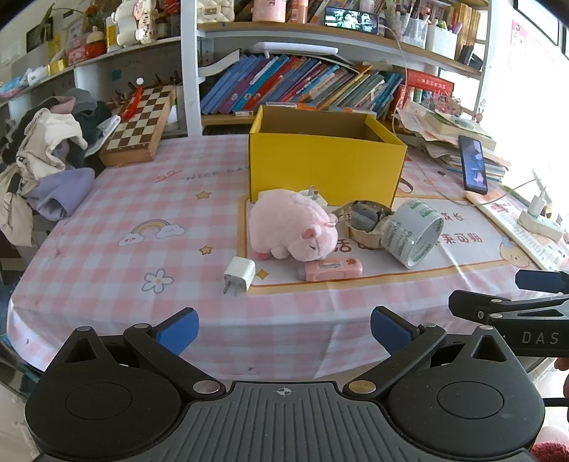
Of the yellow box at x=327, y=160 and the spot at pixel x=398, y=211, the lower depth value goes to the spot at pixel x=398, y=211.
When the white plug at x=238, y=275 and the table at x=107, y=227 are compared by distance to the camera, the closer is the white plug.
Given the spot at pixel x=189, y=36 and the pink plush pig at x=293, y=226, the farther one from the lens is the spot at pixel x=189, y=36.
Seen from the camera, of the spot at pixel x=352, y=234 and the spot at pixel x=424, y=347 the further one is the spot at pixel x=352, y=234.
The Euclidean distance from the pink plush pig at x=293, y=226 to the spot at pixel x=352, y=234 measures 11.4 cm.
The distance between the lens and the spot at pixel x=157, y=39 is 52.5 cm.
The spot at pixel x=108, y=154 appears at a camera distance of 50.8 cm.
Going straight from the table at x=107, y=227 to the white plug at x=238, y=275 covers 26.2 cm.
